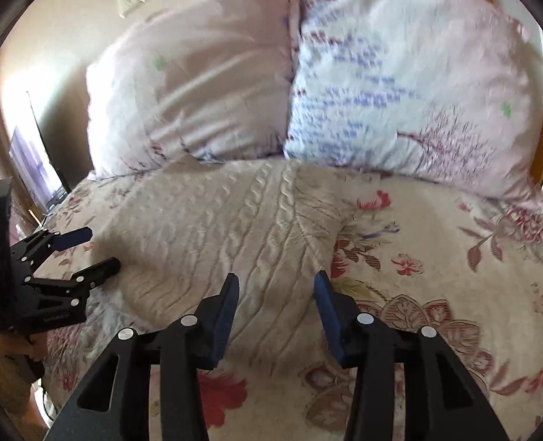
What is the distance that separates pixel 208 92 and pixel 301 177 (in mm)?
204

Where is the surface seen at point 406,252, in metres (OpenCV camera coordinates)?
(0.129, 0.030, 0.180)

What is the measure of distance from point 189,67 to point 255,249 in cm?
28.8

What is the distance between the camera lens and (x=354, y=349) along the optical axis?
64 millimetres

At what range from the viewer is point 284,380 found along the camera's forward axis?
0.391 ft

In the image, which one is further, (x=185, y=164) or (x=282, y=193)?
(x=185, y=164)

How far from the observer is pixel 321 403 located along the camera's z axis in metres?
0.104

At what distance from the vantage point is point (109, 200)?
361 millimetres

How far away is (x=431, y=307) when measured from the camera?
0.135 metres

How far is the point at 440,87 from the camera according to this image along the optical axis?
16.3cm

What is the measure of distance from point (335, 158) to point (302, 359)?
23.8 centimetres

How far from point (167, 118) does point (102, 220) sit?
8.47 inches

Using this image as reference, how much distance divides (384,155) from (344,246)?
0.428 feet

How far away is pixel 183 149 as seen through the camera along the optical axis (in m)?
0.342

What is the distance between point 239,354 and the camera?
13.7 centimetres

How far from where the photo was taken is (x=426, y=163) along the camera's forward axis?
0.216 metres

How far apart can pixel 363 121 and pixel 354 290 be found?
19.0 centimetres

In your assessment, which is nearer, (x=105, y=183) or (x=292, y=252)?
(x=292, y=252)

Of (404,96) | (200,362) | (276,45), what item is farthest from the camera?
(276,45)

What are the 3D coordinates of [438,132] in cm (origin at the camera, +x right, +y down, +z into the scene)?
(19.3, -10.3, 18.7)

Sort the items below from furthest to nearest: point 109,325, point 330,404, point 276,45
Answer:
point 276,45 → point 109,325 → point 330,404

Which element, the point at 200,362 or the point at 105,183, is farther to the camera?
the point at 105,183

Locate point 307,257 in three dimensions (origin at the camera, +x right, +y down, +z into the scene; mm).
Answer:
(23, 24, 137)
